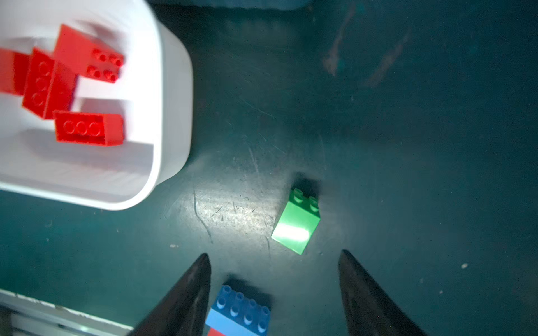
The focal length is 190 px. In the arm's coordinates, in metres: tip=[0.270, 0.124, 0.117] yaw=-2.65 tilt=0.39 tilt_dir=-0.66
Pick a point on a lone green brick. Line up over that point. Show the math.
Lone green brick: at (297, 224)
Going straight down, the gripper lands at: (284, 194)
Error right in the picture ≈ 0.014 m
Error up in the picture ≈ -0.016 m
Picture right, in the arm's axes = (cos(yaw), sin(yaw)) = (cos(-2.65), sin(-2.65)) = (-0.882, -0.472)
Picture up, in the arm's axes = (-sin(yaw), cos(yaw)) = (0.472, -0.882)
Move = error right · picture right + error up · picture up = 0.014 · (-0.882, -0.472) + (-0.016) · (0.472, -0.882) = (-0.020, 0.008) m
New position = tip + move = (0.270, 0.124) + (-0.020, 0.008) = (0.250, 0.132) m
Length of the move = √((-0.020)² + 0.008²) = 0.022 m
Lined up already (within 0.02 m)? 0.022 ≥ 0.02, so no
